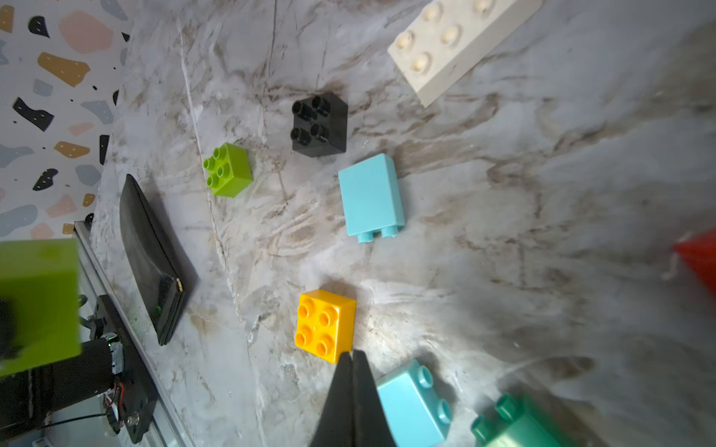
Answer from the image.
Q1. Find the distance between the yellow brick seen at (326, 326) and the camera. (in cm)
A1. Approx. 14.7cm.

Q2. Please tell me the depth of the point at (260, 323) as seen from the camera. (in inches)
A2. Approx. 8.1in.

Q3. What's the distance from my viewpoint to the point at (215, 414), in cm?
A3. Approx. 23.1cm.

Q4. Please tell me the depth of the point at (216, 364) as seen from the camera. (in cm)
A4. Approx. 23.3cm.

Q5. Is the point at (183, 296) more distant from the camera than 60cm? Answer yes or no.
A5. No.

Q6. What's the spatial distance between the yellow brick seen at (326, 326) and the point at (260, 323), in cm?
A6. Approx. 8.6cm.

